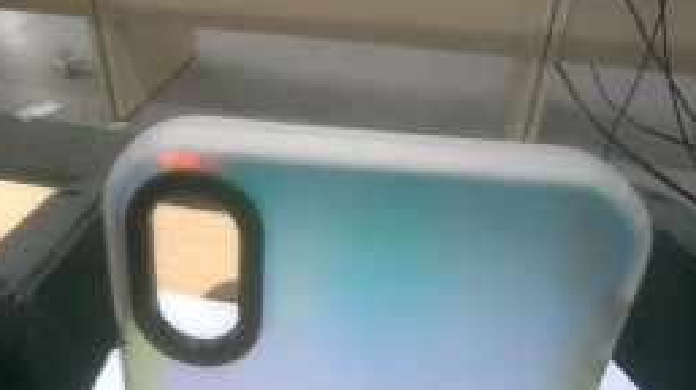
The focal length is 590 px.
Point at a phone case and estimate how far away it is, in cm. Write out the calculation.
Position in the image: (375, 315)
Edge pixels: (115, 303), (632, 303)
Size in pixels = 632 - 115 = 517 px
Real size ~ 7.0 cm
Distance = focal length * real size / size in pixels = 590 * 7.0 / 517 = 8.0 cm
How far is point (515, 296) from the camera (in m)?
0.078
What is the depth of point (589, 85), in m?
1.752
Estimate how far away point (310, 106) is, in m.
1.916
